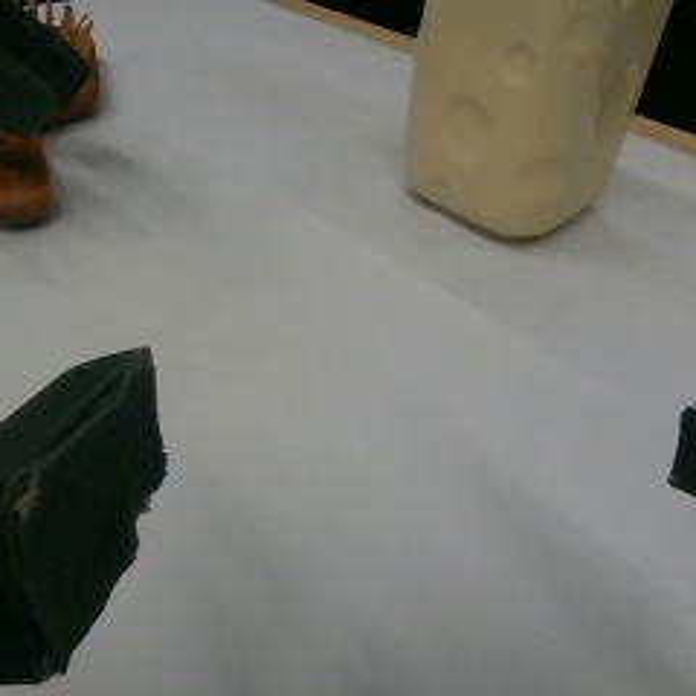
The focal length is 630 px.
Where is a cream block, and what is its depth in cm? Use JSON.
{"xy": [532, 65], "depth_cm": 23.6}
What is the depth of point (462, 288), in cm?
26.1
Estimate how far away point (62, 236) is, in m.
0.27
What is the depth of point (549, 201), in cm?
27.1
